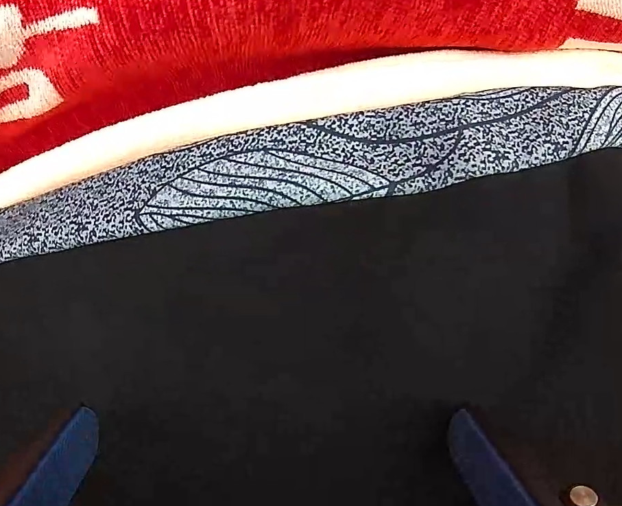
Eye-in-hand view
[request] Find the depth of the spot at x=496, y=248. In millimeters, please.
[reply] Around 150mm.
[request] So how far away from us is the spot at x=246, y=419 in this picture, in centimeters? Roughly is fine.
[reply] The camera is 14cm from the spot at x=246, y=419.
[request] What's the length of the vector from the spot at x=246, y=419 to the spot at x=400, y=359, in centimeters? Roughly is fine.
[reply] Around 6cm, point to point.
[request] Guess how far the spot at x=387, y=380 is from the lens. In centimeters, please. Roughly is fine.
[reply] The camera is 14cm from the spot at x=387, y=380.
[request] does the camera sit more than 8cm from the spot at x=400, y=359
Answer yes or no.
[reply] yes
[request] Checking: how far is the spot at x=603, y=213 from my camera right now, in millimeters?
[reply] About 151mm from the camera.
